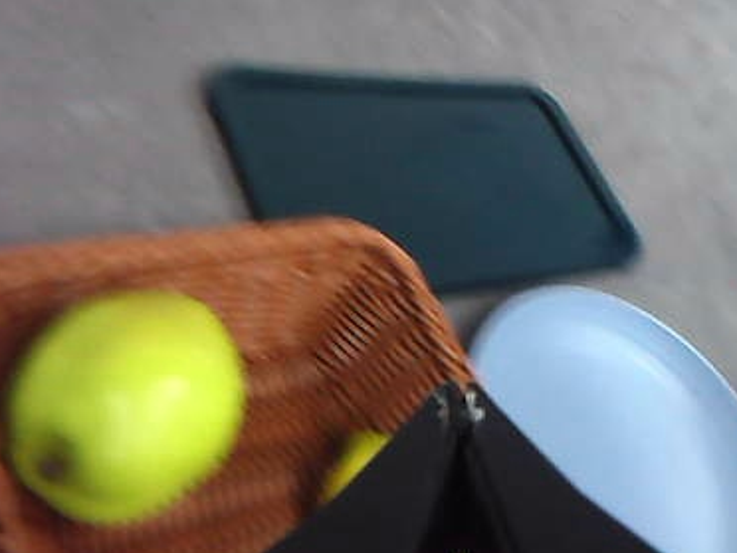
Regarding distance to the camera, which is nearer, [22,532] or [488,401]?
[488,401]

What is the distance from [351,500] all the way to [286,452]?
0.973ft

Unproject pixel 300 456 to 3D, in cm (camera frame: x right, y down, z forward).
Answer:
(-2.8, 7.6, 38.9)

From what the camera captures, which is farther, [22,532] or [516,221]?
[516,221]

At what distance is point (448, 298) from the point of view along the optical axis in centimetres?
49.7

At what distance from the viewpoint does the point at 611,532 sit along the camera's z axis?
0.286 ft

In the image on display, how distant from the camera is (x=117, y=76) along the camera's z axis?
48.9cm

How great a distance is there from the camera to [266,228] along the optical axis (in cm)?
38.4

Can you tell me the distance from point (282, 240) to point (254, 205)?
9.1 centimetres

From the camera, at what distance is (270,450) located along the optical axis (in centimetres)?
38.5

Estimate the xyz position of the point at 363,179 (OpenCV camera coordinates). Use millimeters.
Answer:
(-3, -56, 519)

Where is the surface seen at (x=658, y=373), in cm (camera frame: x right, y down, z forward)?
(17.5, 5.9, 53.3)

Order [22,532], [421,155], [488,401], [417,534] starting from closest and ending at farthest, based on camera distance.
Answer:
[417,534] < [488,401] < [22,532] < [421,155]

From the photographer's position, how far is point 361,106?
0.56 metres

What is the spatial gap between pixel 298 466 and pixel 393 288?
0.09m

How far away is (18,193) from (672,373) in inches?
14.59

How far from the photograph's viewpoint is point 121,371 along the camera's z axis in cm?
29.7

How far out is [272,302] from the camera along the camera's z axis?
1.323 feet

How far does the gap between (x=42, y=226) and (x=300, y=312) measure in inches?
4.69

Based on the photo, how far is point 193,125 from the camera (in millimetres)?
492

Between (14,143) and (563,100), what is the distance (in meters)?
0.40

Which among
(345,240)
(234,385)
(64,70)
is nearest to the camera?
(234,385)

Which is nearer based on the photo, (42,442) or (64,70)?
(42,442)
